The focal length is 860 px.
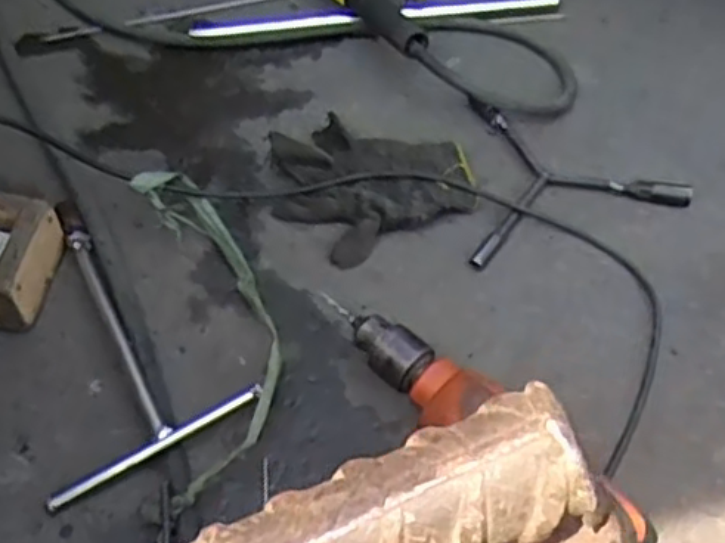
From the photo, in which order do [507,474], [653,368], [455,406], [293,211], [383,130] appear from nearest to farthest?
[507,474] → [455,406] → [653,368] → [293,211] → [383,130]

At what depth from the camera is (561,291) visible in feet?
2.316

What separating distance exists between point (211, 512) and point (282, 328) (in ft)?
0.504

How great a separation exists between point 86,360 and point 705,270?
1.653 ft

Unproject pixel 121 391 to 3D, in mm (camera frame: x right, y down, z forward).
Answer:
(-176, 88, 631)

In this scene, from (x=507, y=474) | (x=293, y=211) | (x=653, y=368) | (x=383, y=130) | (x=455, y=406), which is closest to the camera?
(x=507, y=474)

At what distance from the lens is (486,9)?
877mm

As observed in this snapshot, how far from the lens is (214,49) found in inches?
33.02

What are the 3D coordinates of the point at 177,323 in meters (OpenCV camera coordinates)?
(-0.143, 0.041, 0.668)

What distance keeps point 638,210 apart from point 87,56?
0.536 metres

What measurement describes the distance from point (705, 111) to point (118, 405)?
0.592 meters

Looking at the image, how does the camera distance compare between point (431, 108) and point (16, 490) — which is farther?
point (431, 108)

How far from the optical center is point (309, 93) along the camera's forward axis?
817 millimetres

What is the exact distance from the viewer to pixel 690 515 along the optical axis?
0.595 m

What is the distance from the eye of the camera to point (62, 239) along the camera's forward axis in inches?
26.91

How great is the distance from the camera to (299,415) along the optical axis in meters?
0.628

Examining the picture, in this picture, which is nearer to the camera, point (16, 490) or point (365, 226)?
point (16, 490)

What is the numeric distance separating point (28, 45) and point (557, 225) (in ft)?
1.756

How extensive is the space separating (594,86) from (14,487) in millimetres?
618

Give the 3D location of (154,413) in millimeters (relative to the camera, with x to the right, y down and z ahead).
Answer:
(-145, 99, 599)

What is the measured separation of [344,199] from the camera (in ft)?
2.364

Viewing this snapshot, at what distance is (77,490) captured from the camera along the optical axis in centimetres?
56.8

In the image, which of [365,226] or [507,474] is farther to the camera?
[365,226]
